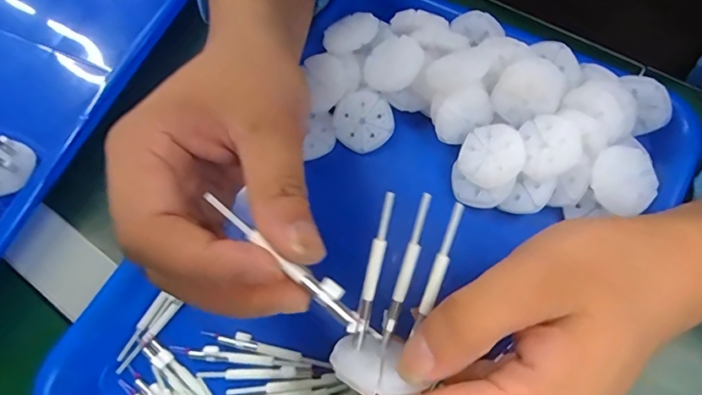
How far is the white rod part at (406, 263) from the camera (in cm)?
20.1
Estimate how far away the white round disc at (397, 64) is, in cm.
29.9
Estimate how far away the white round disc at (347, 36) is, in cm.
31.8
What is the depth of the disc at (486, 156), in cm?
27.7
